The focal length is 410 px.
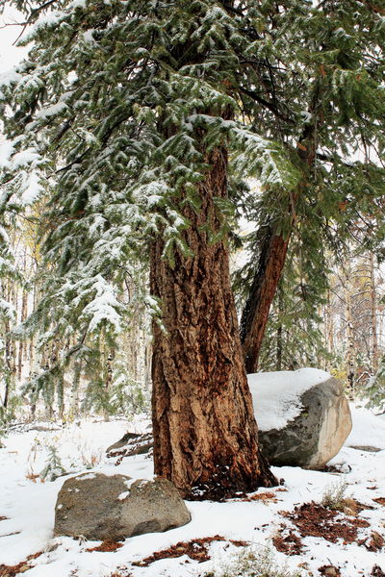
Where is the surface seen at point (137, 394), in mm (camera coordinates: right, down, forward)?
(-424, 814, 3166)

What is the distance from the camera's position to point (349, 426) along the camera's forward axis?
5703 mm

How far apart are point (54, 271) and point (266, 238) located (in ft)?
10.9

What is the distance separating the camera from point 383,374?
595 cm

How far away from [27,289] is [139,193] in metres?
1.29

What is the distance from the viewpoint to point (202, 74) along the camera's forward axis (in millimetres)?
3385

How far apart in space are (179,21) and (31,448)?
24.0 feet

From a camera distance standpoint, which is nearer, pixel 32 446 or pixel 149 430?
pixel 32 446

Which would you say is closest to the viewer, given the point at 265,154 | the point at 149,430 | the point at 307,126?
the point at 265,154

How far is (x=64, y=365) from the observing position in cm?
342

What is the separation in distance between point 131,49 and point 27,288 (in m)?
2.35

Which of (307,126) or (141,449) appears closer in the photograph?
(307,126)

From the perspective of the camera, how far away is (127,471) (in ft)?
14.9

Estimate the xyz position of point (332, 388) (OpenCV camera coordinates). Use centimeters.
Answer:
(189, 136, 559)

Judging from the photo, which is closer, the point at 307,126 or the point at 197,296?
the point at 197,296

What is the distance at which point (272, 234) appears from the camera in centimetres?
579

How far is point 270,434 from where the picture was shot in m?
4.96

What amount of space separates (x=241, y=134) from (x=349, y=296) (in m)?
12.9

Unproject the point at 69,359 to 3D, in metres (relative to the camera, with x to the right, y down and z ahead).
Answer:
(-1.02, 0.59, 3.44)

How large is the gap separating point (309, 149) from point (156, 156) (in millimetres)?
1951

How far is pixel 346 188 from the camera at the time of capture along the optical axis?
14.1ft

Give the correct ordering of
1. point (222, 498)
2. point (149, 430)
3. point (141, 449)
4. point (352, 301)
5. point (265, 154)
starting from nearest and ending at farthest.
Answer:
1. point (265, 154)
2. point (222, 498)
3. point (141, 449)
4. point (149, 430)
5. point (352, 301)

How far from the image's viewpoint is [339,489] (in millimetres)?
4000
